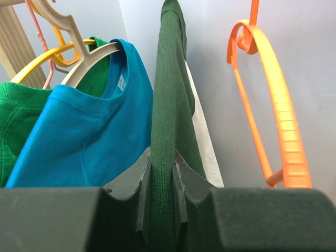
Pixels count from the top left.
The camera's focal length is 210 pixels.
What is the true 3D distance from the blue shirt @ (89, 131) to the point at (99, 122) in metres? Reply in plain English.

That's roughly 0.021 m.

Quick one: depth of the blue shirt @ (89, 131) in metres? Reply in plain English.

0.250 m or so.

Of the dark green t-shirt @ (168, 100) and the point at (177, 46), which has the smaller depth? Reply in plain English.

The closer one is the dark green t-shirt @ (168, 100).

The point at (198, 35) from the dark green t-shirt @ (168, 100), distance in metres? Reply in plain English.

Straight line: 0.368 m.

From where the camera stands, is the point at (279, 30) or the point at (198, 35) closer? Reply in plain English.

The nearer one is the point at (279, 30).

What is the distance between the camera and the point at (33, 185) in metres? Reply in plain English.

The point at (33, 185) sits about 0.175 m away.

